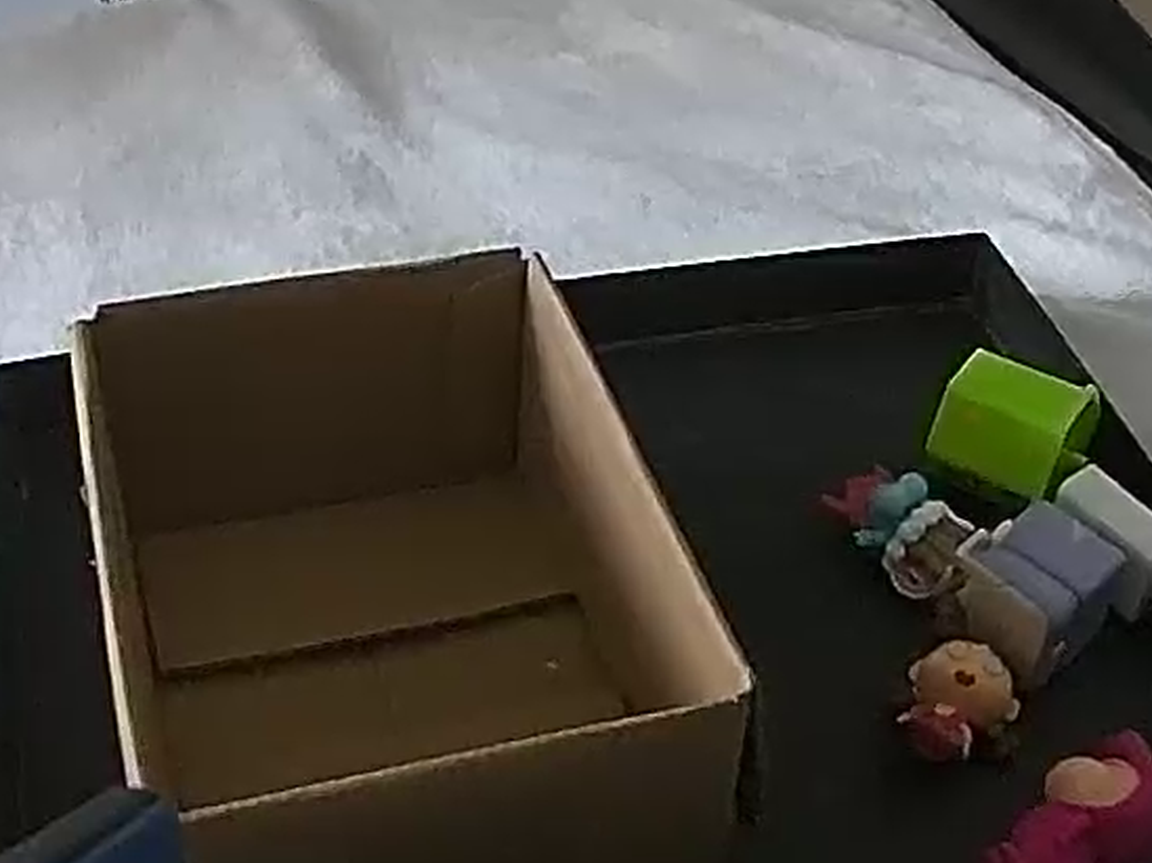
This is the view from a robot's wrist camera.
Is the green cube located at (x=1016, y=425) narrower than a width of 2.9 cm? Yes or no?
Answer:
no
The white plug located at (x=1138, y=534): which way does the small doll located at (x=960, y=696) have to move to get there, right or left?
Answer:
right
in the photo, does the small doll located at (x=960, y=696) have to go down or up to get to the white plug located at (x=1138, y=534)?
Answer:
up
